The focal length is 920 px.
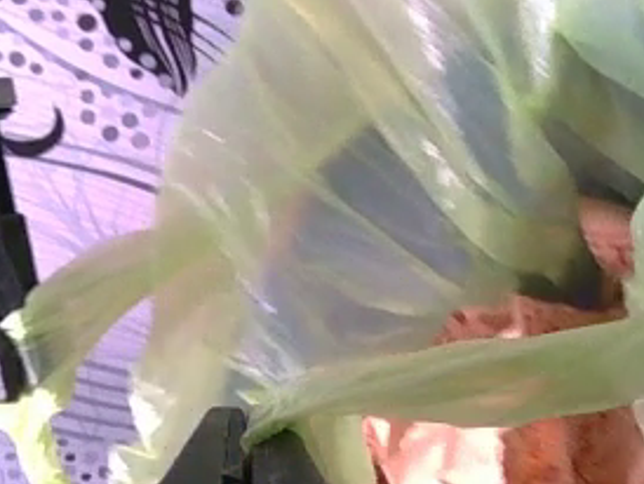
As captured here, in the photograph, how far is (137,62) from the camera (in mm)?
789

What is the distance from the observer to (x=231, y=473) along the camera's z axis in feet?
0.358

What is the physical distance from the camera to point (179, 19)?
2.605 feet

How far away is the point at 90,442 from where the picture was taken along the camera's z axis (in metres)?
0.878

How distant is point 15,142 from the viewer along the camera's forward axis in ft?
2.499

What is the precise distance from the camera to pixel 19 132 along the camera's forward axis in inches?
29.99
